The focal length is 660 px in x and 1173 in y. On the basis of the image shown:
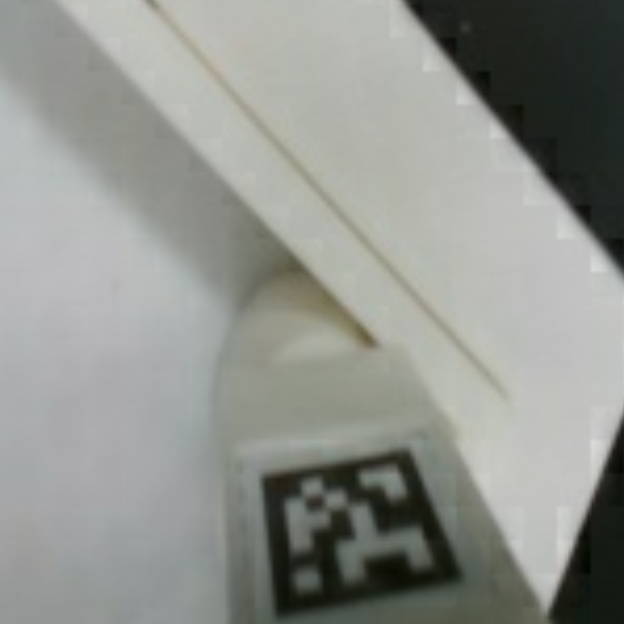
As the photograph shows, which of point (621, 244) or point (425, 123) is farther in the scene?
point (621, 244)

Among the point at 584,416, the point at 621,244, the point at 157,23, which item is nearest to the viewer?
the point at 157,23

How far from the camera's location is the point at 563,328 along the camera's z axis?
0.116 meters

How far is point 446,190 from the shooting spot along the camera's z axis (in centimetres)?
10.9

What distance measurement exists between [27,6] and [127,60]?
3.3 centimetres

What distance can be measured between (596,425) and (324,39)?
0.064 m

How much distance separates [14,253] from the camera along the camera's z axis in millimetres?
126

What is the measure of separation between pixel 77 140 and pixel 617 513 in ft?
0.424

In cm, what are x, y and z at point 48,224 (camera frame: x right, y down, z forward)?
(-4.9, -0.9, 12.6)

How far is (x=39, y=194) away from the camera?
12.5 centimetres

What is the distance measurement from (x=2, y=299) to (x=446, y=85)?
0.085m

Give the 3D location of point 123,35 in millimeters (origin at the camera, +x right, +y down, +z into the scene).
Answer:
(-27, -23, 99)

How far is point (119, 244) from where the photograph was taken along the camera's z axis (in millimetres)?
128

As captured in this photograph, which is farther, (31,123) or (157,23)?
(31,123)

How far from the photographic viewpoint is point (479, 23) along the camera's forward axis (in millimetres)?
136

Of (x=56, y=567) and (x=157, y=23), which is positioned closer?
(x=157, y=23)

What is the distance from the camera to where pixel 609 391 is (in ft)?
0.394

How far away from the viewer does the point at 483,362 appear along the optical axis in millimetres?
115

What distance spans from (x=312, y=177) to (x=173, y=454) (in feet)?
0.164

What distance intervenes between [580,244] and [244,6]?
0.061 m

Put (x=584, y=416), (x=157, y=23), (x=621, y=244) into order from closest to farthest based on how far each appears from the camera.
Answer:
(x=157, y=23) → (x=584, y=416) → (x=621, y=244)

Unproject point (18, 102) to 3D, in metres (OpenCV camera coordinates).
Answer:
(-0.053, -0.021, 0.123)

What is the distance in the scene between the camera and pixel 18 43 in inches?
4.77
